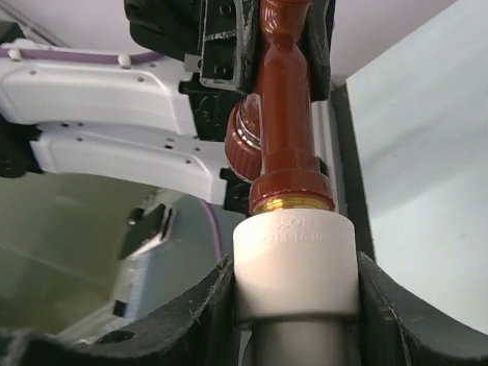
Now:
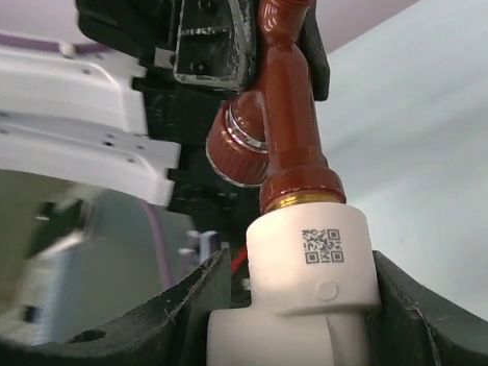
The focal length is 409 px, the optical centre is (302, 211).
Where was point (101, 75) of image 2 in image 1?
[153, 82]
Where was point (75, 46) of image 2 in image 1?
[131, 57]
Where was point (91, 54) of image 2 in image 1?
[145, 63]
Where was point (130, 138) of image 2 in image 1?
[187, 140]
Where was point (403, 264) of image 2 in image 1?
[462, 261]
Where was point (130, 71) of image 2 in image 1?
[179, 75]
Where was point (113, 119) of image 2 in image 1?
[167, 123]
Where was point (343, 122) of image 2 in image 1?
[403, 116]
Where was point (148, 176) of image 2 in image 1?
[204, 176]
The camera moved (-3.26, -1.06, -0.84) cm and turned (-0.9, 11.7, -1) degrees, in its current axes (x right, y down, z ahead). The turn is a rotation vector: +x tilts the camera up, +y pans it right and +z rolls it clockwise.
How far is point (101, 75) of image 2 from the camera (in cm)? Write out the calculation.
Match in image 1: (153, 82)
Lens distortion: small
Corrected for the turn = (153, 82) rotated by (0.9, -11.7, 1) degrees = (51, 57)
Disparity in x = 51 − 101 = -50 px
Pixels from centre = 51 − 302 = -251 px
Depth = (focal length × move right − pixels from centre × move ahead) ÷ disparity = (409 × (-3.26) − (-251) × (-0.84)) ÷ (-50) = (-1333.34 − 210.84) ÷ (-50) = -1544.18 ÷ (-50) = 30.9 cm
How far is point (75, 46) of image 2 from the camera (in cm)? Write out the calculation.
Match in image 1: (131, 57)
Lens distortion: small
Corrected for the turn = (131, 57) rotated by (0.9, -11.7, 1) degrees = (24, 27)
Disparity in x = 24 − 75 = -51 px
Pixels from centre = 24 − 302 = -278 px
Depth = (focal length × move right − pixels from centre × move ahead) ÷ disparity = (409 × (-3.26) − (-278) × (-0.84)) ÷ (-51) = (-1333.34 − 233.52) ÷ (-51) = -1566.86 ÷ (-51) = 30.7 cm
